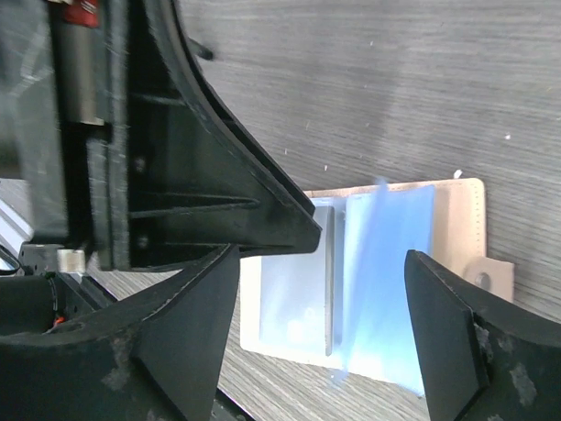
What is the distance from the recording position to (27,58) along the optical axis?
0.362 feet

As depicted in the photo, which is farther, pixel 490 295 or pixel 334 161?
pixel 334 161

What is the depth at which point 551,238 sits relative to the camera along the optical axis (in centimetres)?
16.4

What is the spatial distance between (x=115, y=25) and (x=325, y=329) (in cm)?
17.7

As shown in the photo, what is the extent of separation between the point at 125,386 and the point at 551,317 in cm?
17.2

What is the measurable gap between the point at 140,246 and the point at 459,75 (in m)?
0.172

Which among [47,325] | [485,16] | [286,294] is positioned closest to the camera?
[485,16]

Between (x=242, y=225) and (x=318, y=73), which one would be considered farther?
(x=318, y=73)

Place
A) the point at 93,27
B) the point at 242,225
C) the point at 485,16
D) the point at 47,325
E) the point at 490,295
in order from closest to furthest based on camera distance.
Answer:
1. the point at 490,295
2. the point at 93,27
3. the point at 242,225
4. the point at 485,16
5. the point at 47,325

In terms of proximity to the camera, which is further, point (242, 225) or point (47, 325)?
point (47, 325)

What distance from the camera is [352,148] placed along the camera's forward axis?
0.234 metres

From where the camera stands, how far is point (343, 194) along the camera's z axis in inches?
9.20

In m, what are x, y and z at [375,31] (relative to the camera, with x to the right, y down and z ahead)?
(0.057, -0.106, 0.230)

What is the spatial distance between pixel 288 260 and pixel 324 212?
39 mm

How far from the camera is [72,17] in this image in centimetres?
11.3

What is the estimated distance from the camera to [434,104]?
0.667ft

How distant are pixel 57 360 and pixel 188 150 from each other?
100 mm

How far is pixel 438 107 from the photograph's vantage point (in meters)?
0.202

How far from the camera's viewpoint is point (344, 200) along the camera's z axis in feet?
0.729

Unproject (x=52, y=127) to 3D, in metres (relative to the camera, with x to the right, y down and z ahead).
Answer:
(-0.063, -0.023, 0.119)

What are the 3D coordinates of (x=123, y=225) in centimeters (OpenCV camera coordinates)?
(-5.2, 0.5, 13.9)

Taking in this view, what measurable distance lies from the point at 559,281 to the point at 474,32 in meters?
0.129

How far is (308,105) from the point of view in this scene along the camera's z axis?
0.257 meters
